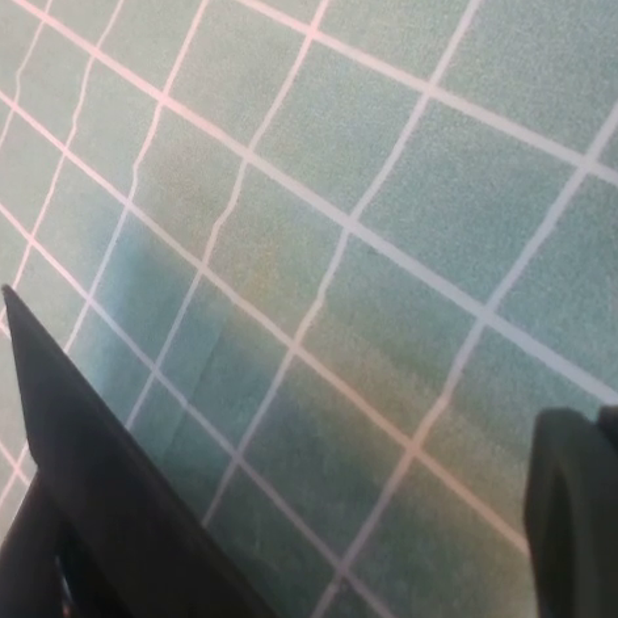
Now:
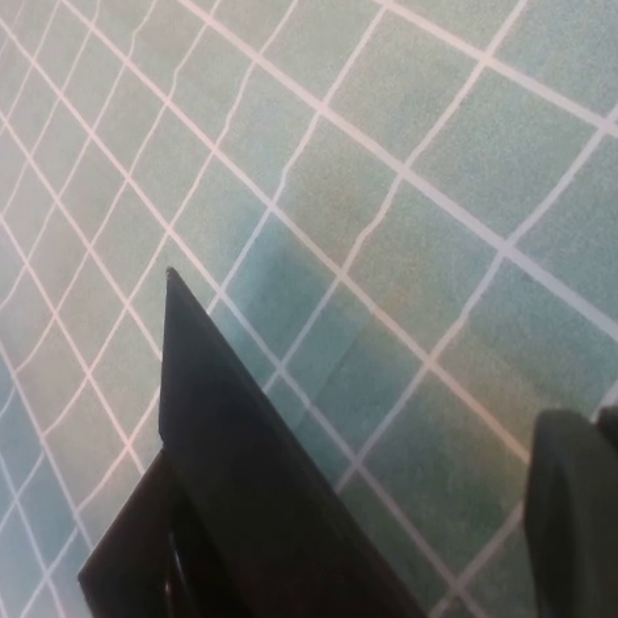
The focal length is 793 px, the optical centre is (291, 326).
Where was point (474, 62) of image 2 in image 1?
[301, 37]
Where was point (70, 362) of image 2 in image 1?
out of view
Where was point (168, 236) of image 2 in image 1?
[31, 247]
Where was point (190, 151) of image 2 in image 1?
[43, 155]
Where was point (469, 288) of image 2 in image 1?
[321, 267]
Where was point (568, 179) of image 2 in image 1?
[400, 147]
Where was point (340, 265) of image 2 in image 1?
[200, 258]
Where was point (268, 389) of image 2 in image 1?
[145, 394]
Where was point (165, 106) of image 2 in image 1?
[13, 112]
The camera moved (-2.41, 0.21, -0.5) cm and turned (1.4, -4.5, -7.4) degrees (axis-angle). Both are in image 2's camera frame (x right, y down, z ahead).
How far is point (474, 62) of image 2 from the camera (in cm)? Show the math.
Match in image 1: (301, 37)
Lens distortion: small
With the camera's turn undone = (301, 37) rotated by (-1.4, 4.5, 7.4) degrees = (399, 65)
Shift in x = 399 − 474 = -75 px
Pixels from centre = 399 − 291 = 108 px
Depth = (focal length × move right − pixels from centre × move ahead) / shift = (793 × (-2.41) − 108 × (-0.5)) / (-75) = (-1911.13 − (-54)) / (-75) = -1857.13 / (-75) = 24.8 cm
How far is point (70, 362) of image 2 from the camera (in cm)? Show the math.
Match in image 1: out of view, so can't triangulate
Estimated depth ≈ 39.0 cm
